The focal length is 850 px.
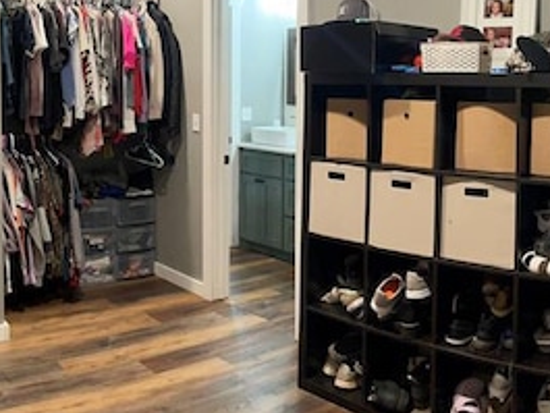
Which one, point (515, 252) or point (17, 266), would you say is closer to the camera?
point (515, 252)

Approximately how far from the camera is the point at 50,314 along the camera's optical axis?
16.9 feet

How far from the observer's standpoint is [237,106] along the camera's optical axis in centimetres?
698

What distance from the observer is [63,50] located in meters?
5.10

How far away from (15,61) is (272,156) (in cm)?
205

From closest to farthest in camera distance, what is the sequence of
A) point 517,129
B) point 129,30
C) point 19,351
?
point 517,129 < point 19,351 < point 129,30

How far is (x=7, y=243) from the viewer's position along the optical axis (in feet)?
16.6

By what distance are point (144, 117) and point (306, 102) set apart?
1.92 meters

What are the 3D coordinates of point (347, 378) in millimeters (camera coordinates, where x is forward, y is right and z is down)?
(3717, 318, 743)

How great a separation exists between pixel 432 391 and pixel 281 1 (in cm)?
430

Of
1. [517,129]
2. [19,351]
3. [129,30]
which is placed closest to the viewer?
[517,129]

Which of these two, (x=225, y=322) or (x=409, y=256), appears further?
(x=225, y=322)

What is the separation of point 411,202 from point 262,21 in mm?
3961

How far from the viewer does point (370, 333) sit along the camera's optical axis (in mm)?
3534

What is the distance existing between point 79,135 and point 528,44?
338cm

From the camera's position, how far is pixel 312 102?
3738mm

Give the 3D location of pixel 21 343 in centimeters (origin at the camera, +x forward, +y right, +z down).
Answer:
(461, -132, 71)

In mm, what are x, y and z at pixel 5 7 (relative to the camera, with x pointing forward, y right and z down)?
(5165, -1613, -1200)

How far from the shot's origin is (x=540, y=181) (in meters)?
2.97

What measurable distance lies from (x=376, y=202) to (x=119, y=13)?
103 inches

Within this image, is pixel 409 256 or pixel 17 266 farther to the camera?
pixel 17 266

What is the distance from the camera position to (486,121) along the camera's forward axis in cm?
312

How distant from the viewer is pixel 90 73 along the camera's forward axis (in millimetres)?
5205
